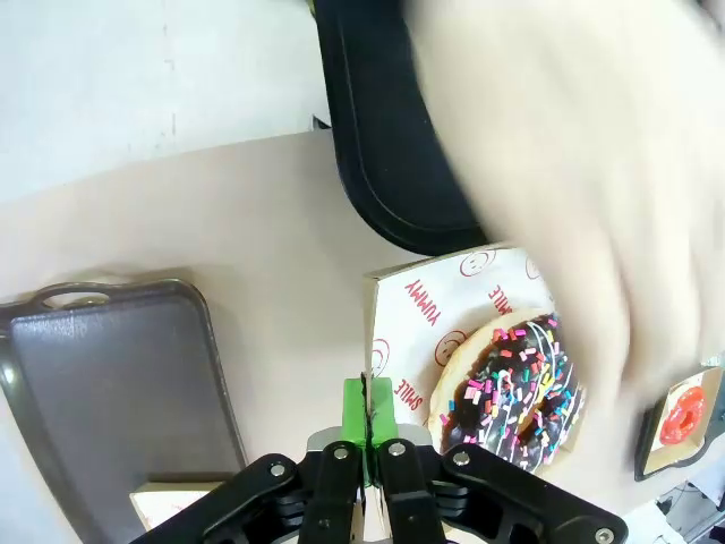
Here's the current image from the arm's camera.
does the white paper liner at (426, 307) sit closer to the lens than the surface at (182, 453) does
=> Yes
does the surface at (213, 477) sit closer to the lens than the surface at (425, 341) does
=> No
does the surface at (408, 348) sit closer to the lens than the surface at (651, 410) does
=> Yes
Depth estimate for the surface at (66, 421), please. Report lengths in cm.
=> 35.5 centimetres
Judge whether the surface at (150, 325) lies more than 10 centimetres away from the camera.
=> Yes
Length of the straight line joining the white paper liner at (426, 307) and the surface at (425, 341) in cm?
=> 1.4 centimetres
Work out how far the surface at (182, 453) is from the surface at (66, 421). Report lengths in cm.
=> 14.7 centimetres
